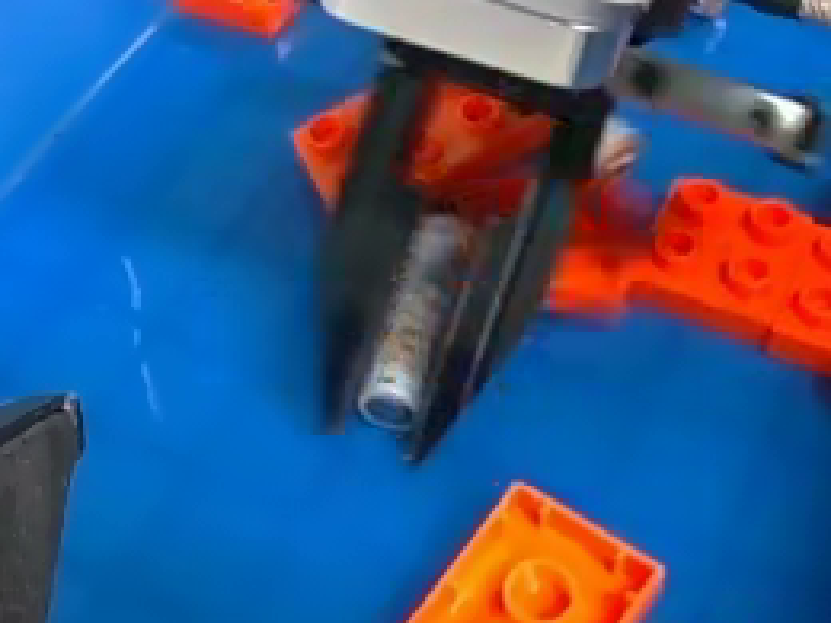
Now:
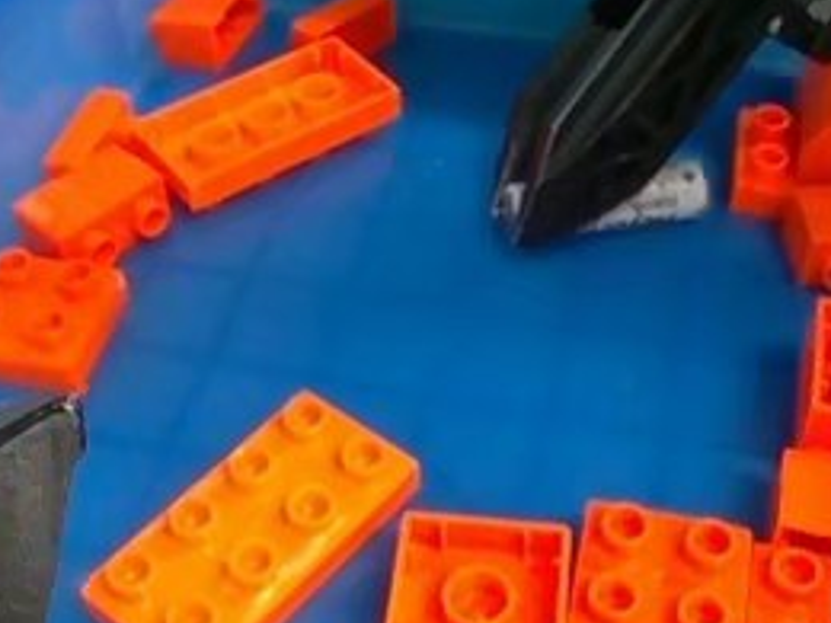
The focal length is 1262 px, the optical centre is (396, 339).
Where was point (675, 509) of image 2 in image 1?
[750, 190]
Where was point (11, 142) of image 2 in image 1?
out of view
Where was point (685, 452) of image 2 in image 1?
hidden
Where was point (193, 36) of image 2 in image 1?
out of view
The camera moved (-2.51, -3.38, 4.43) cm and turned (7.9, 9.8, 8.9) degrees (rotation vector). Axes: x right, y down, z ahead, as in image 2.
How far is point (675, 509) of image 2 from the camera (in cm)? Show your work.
Match in image 1: (750, 190)
Lens distortion: small
With the camera's turn undone = (750, 190) rotated by (-7.9, -9.8, -8.9) degrees = (511, 332)
Shift in y = 332 - 509 = -177 px
Pixels from centre = 332 - 339 = -7 px
Depth = (focal length × move down - pixels from centre × move ahead) / shift = (1262 × (-3.38) - (-7) × 4.43) / (-177) = (-4265.56 - (-31.01)) / (-177) = -4234.55 / (-177) = 23.9 cm
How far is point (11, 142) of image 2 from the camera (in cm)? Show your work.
Match in image 1: out of view, so can't triangulate
Depth ≈ 28.1 cm
